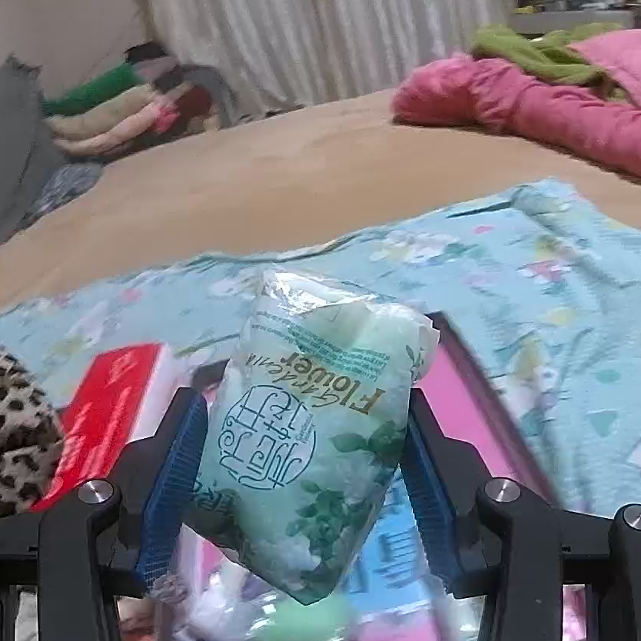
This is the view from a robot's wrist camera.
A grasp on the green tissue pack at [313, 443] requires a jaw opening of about 4.6 centimetres.
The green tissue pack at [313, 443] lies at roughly 10.2 centimetres from the camera.
